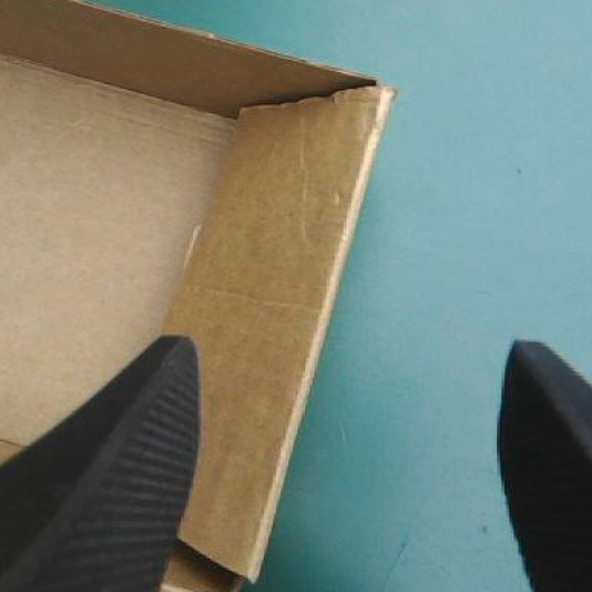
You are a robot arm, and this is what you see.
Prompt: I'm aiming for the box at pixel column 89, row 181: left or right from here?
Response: left

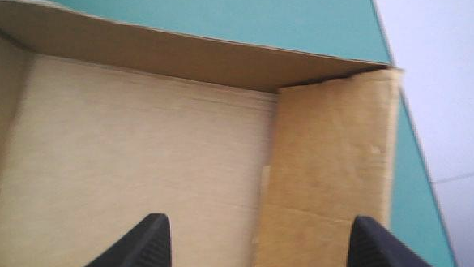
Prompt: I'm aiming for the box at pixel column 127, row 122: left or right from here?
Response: left

